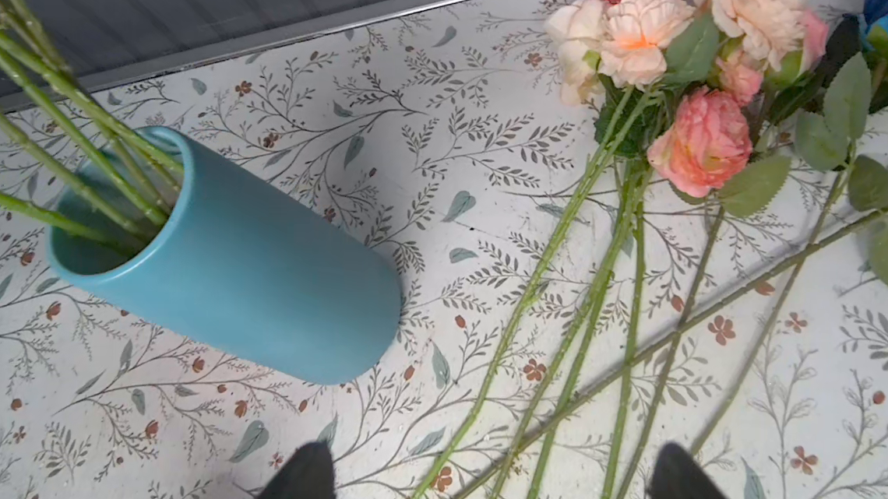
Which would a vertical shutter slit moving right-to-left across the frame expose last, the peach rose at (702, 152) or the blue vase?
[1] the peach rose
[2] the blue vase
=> 2
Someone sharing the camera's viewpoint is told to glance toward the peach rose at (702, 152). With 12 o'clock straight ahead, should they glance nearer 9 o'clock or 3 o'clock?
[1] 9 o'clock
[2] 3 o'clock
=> 2
